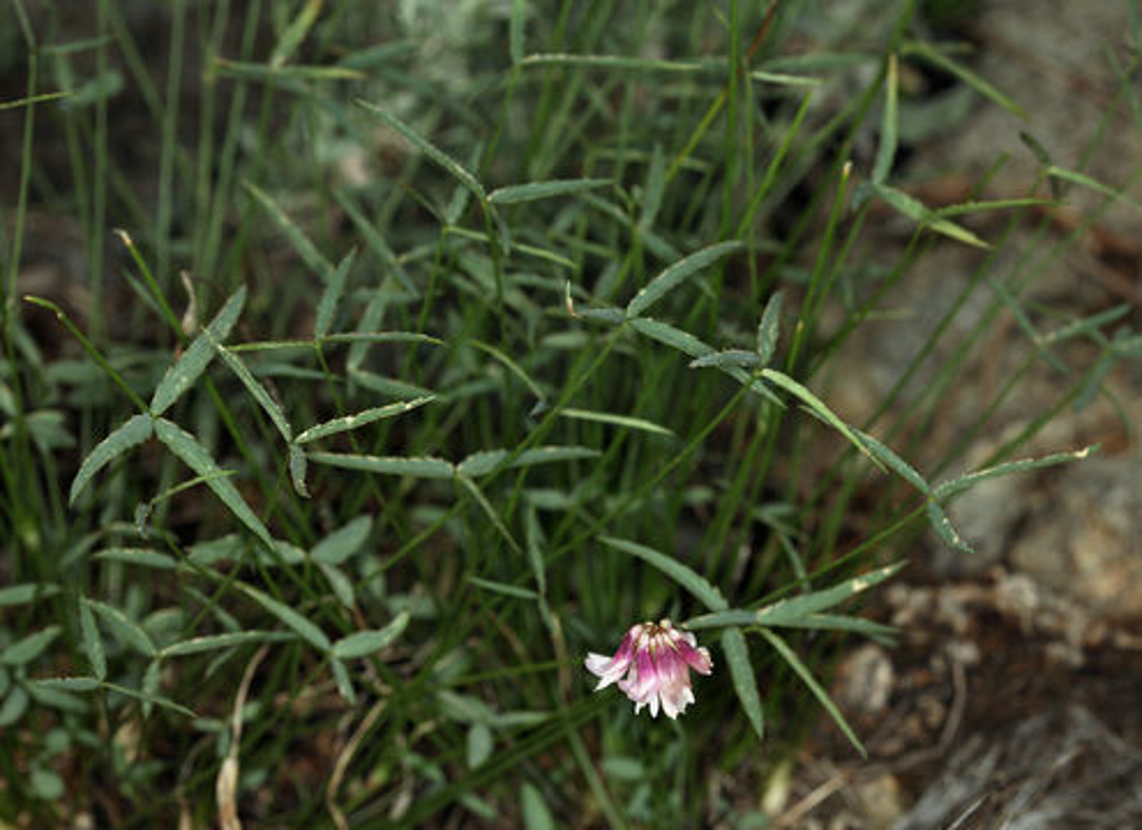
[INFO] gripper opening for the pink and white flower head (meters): 0.021
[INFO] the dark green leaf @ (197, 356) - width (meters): 0.004
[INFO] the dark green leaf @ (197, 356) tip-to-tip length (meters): 0.026
